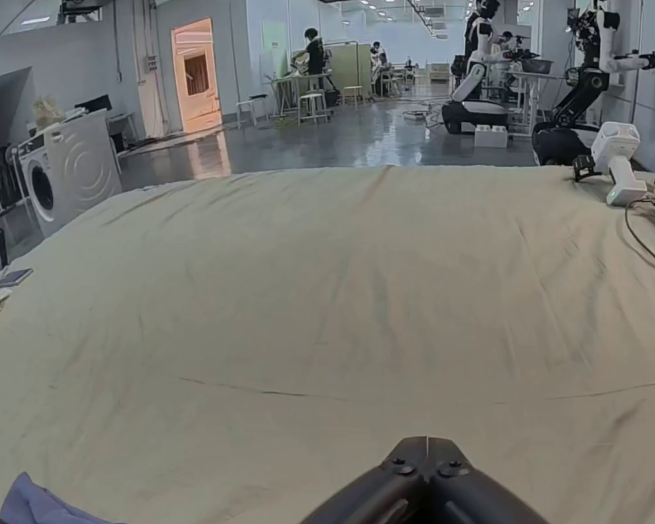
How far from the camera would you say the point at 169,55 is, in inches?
I'd estimate 248 inches.
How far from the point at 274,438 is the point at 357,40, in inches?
Straight line: 276 inches.
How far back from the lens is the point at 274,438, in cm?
That's 29 centimetres.
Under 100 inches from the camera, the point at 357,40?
no
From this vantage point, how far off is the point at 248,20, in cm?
575 centimetres.
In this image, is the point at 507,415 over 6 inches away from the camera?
yes
